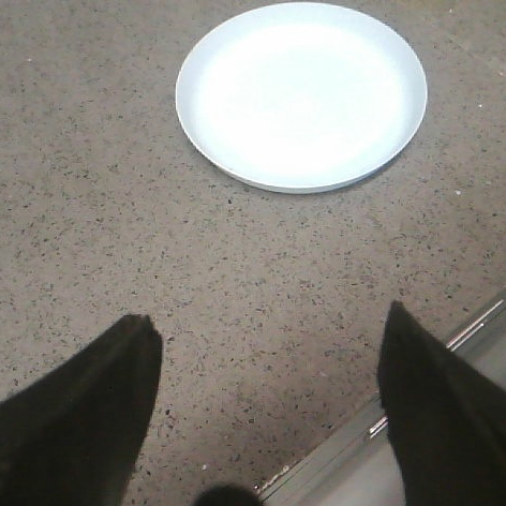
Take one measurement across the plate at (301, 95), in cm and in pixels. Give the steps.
True size ≈ 18.1 cm
Edges: (176, 97), (426, 97)
Size in pixels = 426 - 176 = 250 px
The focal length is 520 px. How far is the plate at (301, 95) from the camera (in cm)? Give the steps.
Depth = focal length * true size / size in pixels = 520 * 18.1 / 250 = 37.6 cm
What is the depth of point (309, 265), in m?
0.335
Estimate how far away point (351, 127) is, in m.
0.385
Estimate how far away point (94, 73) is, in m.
0.432
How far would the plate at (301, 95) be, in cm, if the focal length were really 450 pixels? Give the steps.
Depth = focal length * true size / size in pixels = 450 * 18.1 / 250 = 32.6 cm
